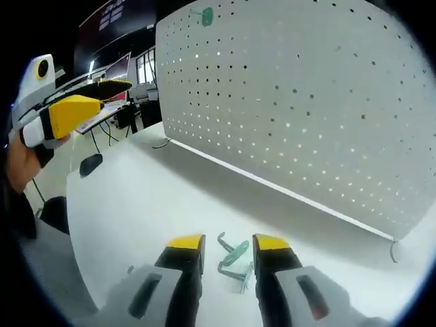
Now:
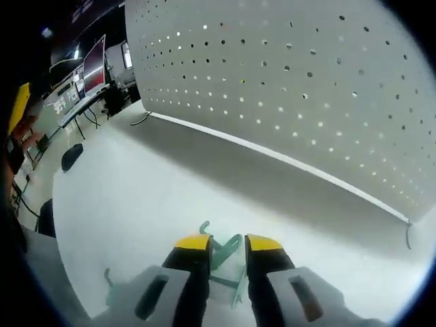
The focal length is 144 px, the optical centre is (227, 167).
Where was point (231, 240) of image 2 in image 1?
[242, 244]
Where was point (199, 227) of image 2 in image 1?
[218, 236]
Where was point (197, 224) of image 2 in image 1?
[213, 234]
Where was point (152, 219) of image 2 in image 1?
[179, 229]
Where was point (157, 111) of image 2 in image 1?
[176, 139]
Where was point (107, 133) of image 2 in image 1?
[128, 150]
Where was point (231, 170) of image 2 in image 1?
[241, 197]
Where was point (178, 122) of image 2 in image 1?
[197, 153]
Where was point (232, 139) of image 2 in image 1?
[243, 172]
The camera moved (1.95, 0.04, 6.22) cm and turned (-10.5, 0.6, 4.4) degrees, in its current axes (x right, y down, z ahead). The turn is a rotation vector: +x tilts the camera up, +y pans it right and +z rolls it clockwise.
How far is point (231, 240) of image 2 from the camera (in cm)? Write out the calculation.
In image 1: (242, 244)
Lens distortion: too large to triangulate
Depth ~ 12.7 cm
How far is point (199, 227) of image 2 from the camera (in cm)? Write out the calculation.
In image 1: (218, 236)
Lens distortion: too large to triangulate
Depth ~ 13.9 cm
